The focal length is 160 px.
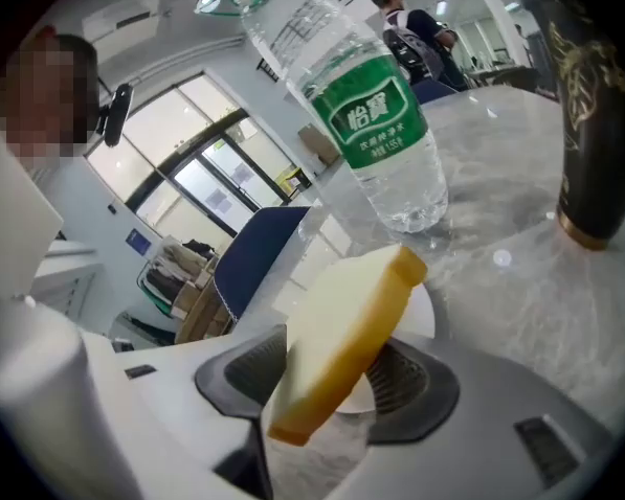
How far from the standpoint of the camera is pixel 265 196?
372.1 cm

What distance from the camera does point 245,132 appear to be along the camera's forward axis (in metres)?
3.209

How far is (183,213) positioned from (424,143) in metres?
3.857

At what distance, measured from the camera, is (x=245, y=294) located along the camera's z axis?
32.2 cm

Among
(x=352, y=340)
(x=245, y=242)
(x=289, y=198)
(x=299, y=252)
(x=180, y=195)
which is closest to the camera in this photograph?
(x=352, y=340)

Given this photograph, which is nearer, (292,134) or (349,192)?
(349,192)

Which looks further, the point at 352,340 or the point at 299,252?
the point at 299,252

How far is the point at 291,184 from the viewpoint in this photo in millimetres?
4059

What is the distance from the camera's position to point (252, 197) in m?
3.535

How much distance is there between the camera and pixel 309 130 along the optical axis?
377.2cm

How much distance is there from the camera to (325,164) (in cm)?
419.9

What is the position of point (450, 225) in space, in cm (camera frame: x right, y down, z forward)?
(14.1, -2.6, 12.9)

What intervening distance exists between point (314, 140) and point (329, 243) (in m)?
4.724

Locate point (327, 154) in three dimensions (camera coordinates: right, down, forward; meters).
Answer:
(0.398, -2.733, 4.098)

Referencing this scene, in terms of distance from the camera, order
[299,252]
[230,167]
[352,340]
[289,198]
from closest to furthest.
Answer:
[352,340]
[299,252]
[230,167]
[289,198]

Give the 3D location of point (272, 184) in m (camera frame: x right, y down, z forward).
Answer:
(-1.005, -1.640, 3.761)

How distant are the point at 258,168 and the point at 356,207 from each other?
399.4cm

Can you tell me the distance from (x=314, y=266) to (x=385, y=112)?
20.5cm

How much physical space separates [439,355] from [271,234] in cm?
39.5

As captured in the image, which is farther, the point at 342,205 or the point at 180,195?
the point at 180,195

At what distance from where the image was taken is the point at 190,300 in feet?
5.493

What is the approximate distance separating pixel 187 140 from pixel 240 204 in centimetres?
185.9

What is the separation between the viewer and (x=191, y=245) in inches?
95.93
